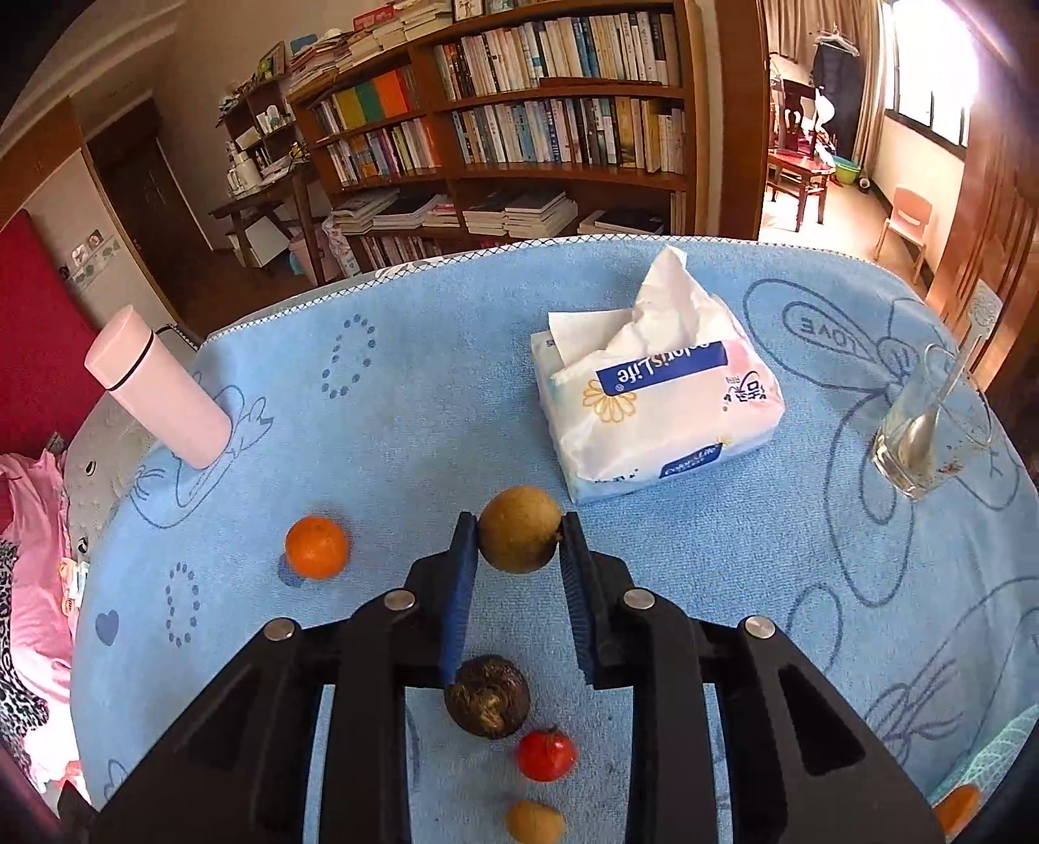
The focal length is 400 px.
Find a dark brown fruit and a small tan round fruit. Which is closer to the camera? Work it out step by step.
Dark brown fruit: pixel (489, 696), depth ≈ 14.4 cm
Small tan round fruit: pixel (520, 530), depth ≈ 11.4 cm
Comparison: 11.4 < 14.4
Closer: small tan round fruit
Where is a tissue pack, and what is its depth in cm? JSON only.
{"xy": [656, 403], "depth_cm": 18.1}
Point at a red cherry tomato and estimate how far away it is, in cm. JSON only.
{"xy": [547, 755], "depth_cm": 12.6}
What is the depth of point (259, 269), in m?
2.474
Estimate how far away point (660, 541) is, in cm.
18.8
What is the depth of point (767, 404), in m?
0.178
